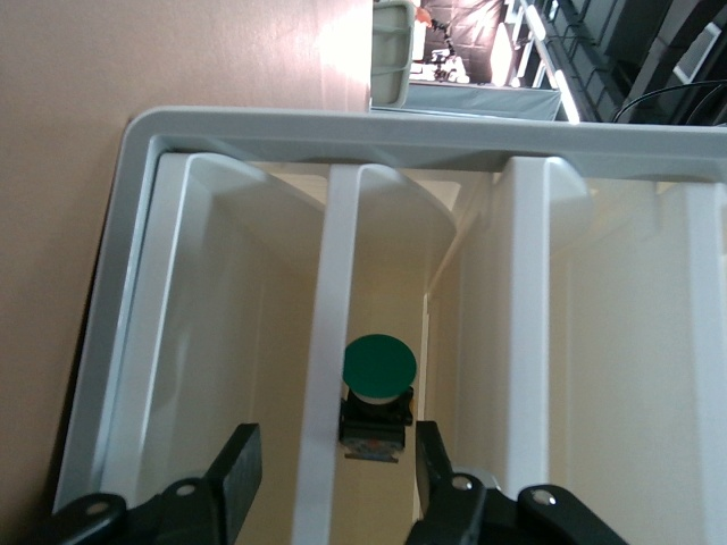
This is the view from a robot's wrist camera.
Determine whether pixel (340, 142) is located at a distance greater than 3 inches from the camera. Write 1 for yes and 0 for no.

1

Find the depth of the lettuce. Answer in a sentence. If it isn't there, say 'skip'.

skip

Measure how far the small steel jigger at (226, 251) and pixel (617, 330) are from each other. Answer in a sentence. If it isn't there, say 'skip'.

skip

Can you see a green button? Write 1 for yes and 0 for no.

1

